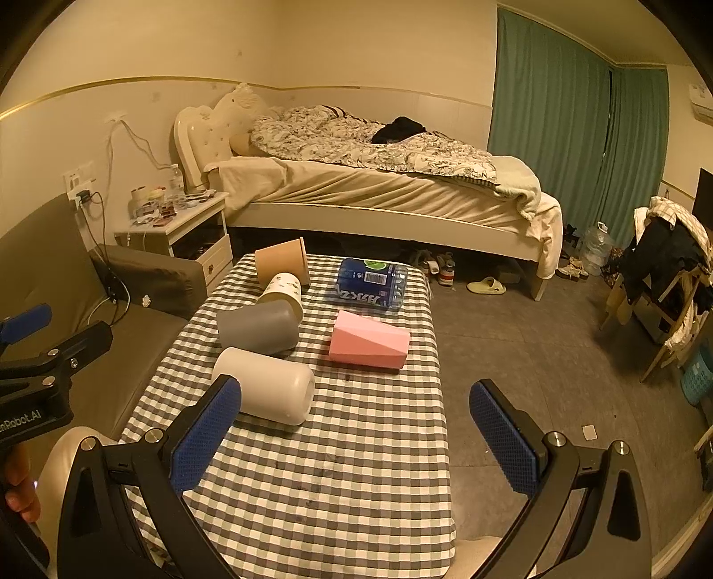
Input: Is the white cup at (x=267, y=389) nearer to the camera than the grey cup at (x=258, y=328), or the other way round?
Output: the white cup
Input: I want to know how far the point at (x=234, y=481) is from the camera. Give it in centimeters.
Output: 21.9 cm
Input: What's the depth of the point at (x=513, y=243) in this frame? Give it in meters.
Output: 1.226 m
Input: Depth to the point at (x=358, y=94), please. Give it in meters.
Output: 2.079 m
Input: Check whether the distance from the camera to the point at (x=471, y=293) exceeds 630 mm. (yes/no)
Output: yes
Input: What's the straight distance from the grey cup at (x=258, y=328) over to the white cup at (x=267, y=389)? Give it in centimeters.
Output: 9.8 cm
